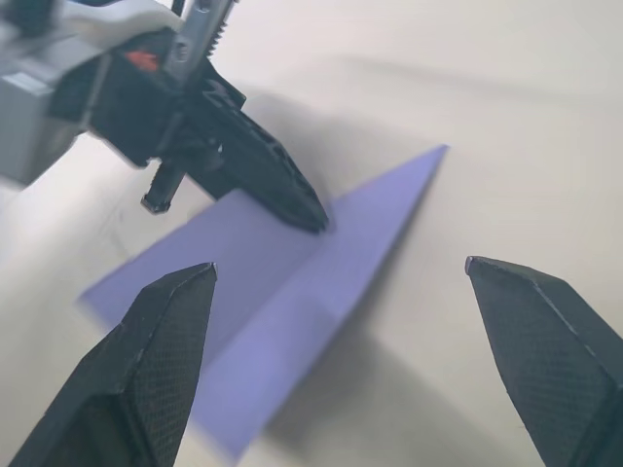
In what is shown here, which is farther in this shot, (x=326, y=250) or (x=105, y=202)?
(x=105, y=202)

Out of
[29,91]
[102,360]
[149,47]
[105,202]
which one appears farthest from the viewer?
[105,202]

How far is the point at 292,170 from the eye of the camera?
0.549 feet

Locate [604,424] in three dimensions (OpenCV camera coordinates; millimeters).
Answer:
(45, 30, 58)

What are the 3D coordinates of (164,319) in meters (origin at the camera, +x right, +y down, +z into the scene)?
(-0.026, 0.016, 0.068)

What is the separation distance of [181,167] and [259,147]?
0.04 m

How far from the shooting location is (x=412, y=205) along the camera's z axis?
0.17 meters

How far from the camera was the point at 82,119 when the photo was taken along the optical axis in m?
0.14

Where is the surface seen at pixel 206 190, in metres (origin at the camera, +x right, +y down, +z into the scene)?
(-0.049, -0.019, 0.179)

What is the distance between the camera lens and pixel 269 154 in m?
0.16

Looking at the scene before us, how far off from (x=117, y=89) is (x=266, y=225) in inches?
3.07

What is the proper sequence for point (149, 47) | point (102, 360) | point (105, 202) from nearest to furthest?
point (102, 360) < point (149, 47) < point (105, 202)

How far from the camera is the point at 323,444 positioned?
129 millimetres

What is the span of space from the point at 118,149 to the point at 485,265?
14.4 centimetres

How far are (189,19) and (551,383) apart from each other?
154 mm

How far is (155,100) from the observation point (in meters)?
0.14

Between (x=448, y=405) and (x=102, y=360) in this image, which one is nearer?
(x=102, y=360)

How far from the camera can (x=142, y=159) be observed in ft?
0.52

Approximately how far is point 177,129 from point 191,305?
9.8cm

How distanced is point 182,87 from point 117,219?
0.17 m

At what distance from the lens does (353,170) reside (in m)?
0.20

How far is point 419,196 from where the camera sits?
0.17 meters

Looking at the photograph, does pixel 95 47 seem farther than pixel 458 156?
No
